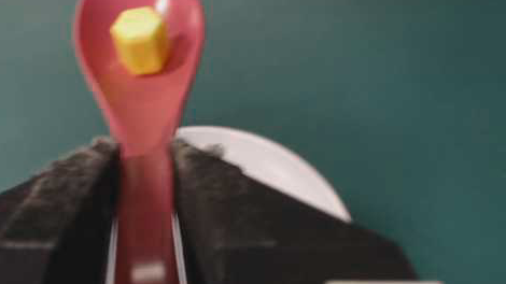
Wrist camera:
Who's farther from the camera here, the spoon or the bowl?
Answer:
bowl
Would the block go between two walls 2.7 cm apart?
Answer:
Yes
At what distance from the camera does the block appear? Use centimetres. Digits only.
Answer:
18.8
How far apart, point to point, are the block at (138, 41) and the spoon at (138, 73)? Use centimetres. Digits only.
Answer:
1.2
